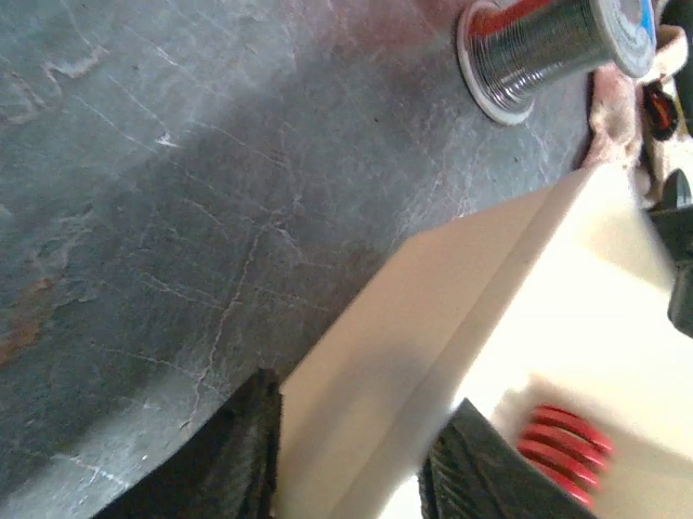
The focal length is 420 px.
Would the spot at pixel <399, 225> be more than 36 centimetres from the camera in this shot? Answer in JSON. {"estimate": false}
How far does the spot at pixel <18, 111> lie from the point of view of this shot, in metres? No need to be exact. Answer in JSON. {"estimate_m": 0.10}
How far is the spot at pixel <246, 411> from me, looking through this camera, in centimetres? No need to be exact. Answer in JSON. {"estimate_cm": 7}
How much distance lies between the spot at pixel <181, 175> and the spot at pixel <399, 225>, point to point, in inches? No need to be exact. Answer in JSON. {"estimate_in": 3}
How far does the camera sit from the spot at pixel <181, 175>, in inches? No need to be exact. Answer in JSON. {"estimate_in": 5}
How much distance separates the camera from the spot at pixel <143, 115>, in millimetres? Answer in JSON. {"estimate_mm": 111}
